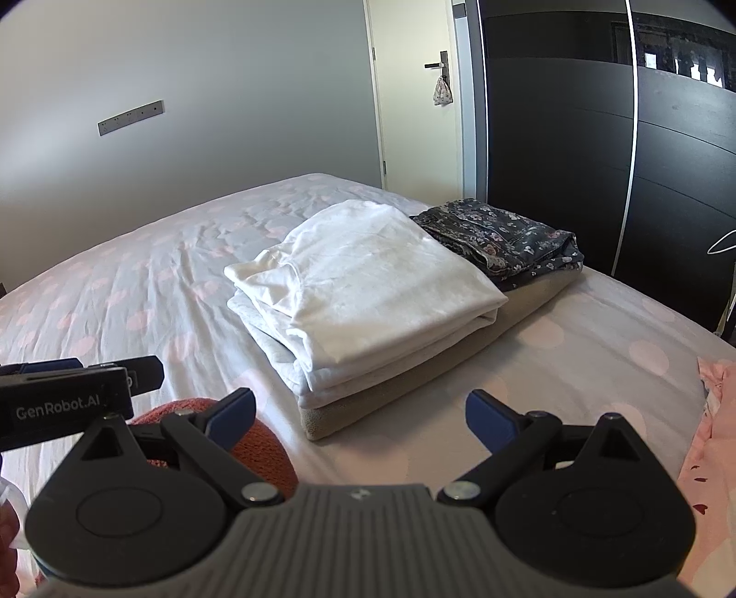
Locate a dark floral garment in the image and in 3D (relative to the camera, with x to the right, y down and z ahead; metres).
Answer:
(501, 239), at (0.227, -0.116, 0.534)

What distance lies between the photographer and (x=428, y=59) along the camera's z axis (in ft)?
5.842

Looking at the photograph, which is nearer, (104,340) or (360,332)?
(360,332)

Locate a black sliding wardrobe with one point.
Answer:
(574, 137)

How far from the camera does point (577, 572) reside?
0.109 ft

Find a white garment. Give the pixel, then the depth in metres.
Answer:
(368, 280), 0.423 metres

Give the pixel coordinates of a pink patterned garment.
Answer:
(709,441)

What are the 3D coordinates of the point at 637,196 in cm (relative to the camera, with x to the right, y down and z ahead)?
(125.6, -52.0, 115.9)

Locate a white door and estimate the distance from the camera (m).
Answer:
(414, 92), 2.027 m

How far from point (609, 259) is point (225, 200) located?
73.19 inches

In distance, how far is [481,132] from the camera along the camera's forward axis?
1827 mm

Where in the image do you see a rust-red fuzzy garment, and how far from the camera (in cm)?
[261,441], 25.3 cm

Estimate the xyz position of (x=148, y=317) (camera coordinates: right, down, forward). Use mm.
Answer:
(-433, 15, 609)

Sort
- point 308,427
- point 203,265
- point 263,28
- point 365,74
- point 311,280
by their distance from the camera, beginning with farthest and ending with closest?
point 365,74, point 263,28, point 203,265, point 311,280, point 308,427

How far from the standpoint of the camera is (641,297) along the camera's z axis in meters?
0.499

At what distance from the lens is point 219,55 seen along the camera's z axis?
5.282ft

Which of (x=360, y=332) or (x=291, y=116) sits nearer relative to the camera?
(x=360, y=332)

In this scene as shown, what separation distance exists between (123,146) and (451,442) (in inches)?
88.76

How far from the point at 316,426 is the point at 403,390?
0.358 ft

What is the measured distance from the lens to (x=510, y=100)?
4.966 feet

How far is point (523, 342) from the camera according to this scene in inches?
17.85

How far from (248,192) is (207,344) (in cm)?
104.9

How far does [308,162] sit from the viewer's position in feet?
7.435
